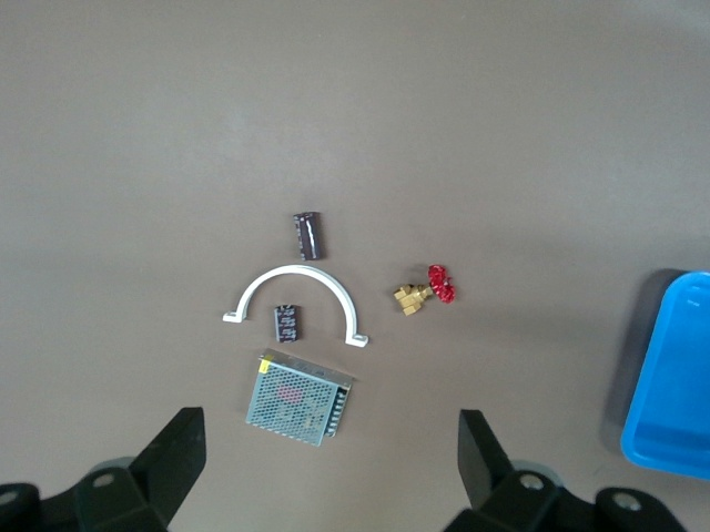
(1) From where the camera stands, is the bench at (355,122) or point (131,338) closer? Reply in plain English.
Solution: In the comparison between the bench at (355,122) and point (131,338), the closer to the camera is the bench at (355,122).
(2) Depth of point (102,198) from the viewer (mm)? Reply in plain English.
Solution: Point (102,198) lies at roughly 599 millimeters from the camera.
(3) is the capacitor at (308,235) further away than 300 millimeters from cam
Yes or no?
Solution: Yes.
